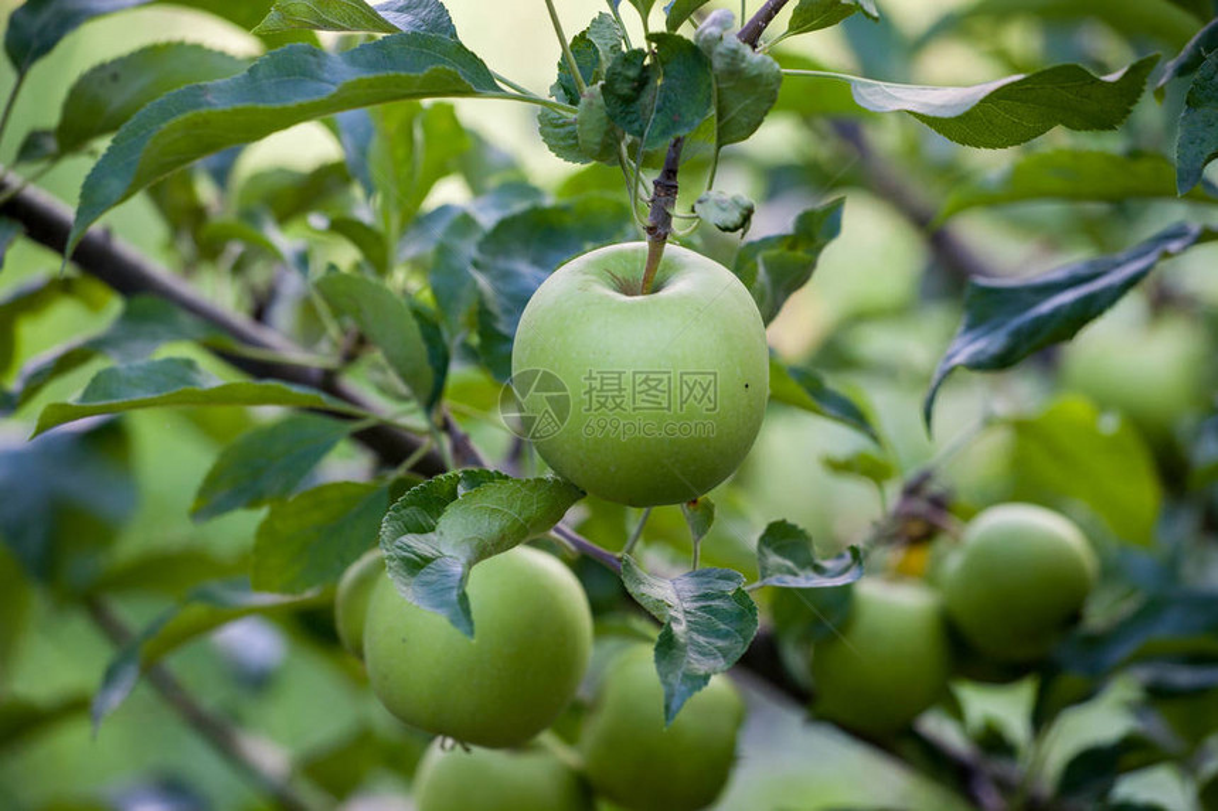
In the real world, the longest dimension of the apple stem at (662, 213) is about 1.6 in.
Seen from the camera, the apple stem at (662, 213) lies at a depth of 17.0 in.
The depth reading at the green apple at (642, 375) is 16.6 in.
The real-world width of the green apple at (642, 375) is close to 2.7 in.
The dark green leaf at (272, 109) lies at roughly 17.3 in from the camera.
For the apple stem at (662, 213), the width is 0.2 in.
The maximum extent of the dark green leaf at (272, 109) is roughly 4.1 in.
